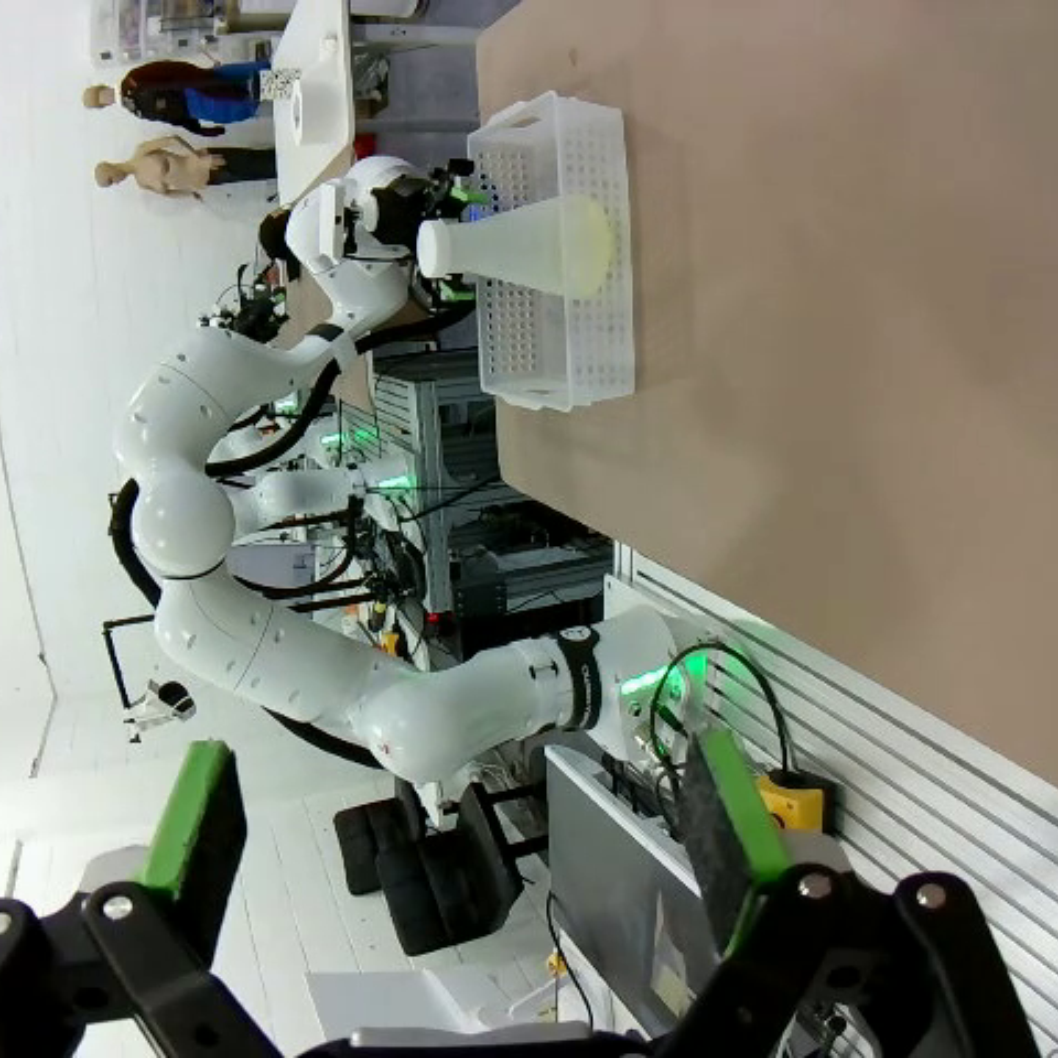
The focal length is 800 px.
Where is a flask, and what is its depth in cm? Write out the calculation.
Location: (545, 236)
Endpoints: (417, 246), (616, 246)
Apparent span = 616 − 417 = 199 px
Actual span ≈ 17.9 cm
Distance = focal length × actual span / apparent span = 800 × 17.9 / 199 = 72.0 cm
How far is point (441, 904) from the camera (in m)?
2.579
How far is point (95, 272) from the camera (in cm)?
343.1
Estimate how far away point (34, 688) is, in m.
3.957
